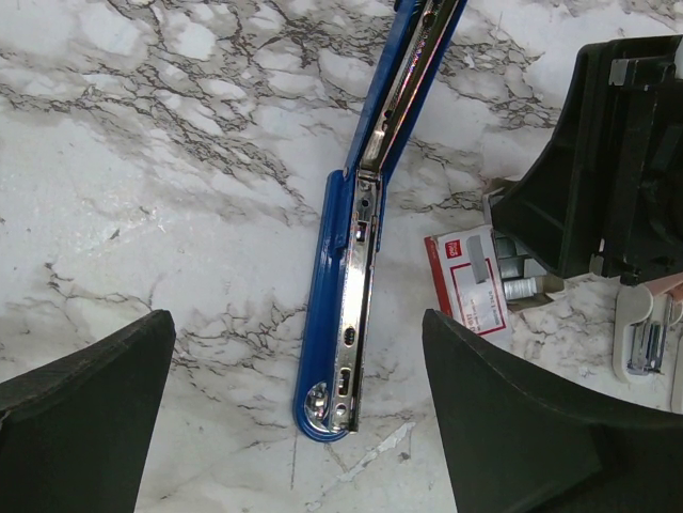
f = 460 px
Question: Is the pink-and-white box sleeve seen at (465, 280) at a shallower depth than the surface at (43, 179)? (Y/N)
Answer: N

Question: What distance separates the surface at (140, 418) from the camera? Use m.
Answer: 0.117 m

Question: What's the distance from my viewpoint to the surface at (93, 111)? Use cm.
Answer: 23.9 cm

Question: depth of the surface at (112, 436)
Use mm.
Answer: 101 mm

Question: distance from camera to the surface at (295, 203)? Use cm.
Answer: 26.5 cm

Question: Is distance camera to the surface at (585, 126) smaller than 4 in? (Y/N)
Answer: N

